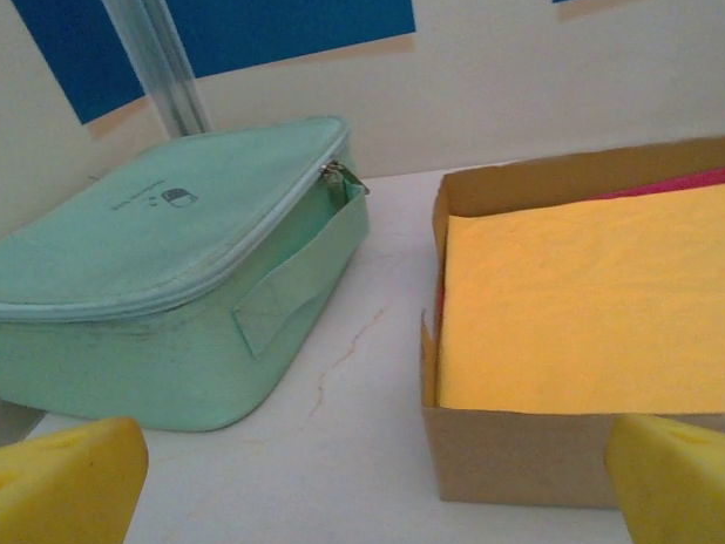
Query: camera to point (530, 95) distance pls
Round it.
Result: 45 centimeters
Query: Looking at this photo, is point (326, 110) farther from the camera than point (664, 429)? Return a boolean.
Result: true
Query: Give me the range from the camera to point (720, 77). Round it.
Result: 41 centimeters
Query: how far away is point (394, 410) from the camera in this shot
Round it.
Result: 24 centimeters
Query: I'd like the distance from the camera to point (581, 489). Round it.
Result: 17 centimeters
Query: Compute the depth of point (419, 317) in camera coordinates. Round it.
Result: 29 centimeters
